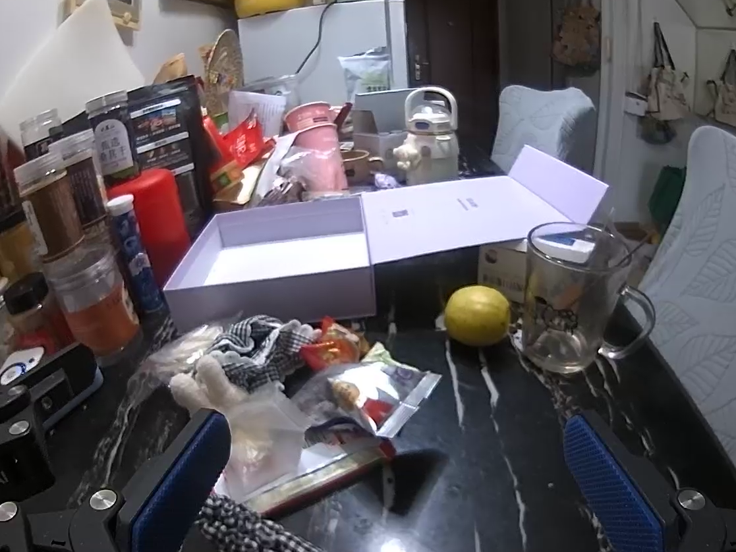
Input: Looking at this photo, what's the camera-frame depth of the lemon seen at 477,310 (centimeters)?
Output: 33.9 cm
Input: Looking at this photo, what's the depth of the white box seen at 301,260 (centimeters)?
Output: 52.7 cm
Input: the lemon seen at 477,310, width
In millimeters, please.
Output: 57 mm
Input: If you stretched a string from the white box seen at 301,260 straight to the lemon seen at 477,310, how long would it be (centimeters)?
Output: 27.7 cm
